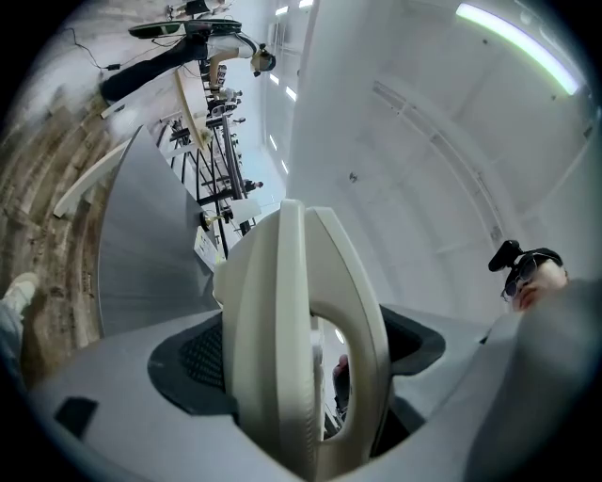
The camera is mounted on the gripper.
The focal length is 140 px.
Operator: how far away is the point at (369, 228) from the camera in this shot
[feet] Use a full sentence.
Robot: The distance from the camera to the point at (369, 228) is 10.9 feet.
Operator: Tell me the distance from the viewpoint to the point at (209, 252). [feet] Use a full sentence.
Robot: From the viewpoint of this photo, the point at (209, 252) is 2.4 feet away.
Operator: how far apart the point at (384, 280) and the point at (405, 212)
[feet] Use a full sentence.
Robot: Taking depth into account, the point at (384, 280) and the point at (405, 212) are 5.9 feet apart.
Operator: Calculate the distance from the point at (409, 163) to the point at (369, 228). [feet] Use a full sentence.
Robot: Measured in 3D, the distance from the point at (409, 163) to the point at (369, 228) is 5.8 feet.
Operator: Which one's nearer, the point at (409, 163) or the point at (375, 166)? Use a full sentence.
Robot: Out of the point at (409, 163) and the point at (375, 166), closest to the camera is the point at (409, 163).
Operator: Please give distance of the point at (206, 277) from the point at (209, 252). [feet] Use a full sentence.
Robot: The distance separating the point at (206, 277) and the point at (209, 252) is roughly 0.6 feet.
Operator: closer to camera: the point at (405, 212) or the point at (206, 277)? Use a full sentence.
Robot: Of the point at (405, 212) and the point at (206, 277), the camera is closer to the point at (206, 277).
